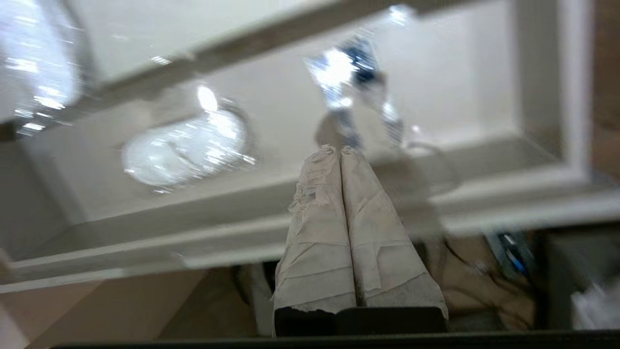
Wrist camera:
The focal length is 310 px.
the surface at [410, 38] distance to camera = 0.490 metres
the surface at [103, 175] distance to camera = 0.738 metres
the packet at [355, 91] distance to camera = 0.540 metres
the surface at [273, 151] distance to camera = 0.618 metres
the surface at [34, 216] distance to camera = 0.727 metres
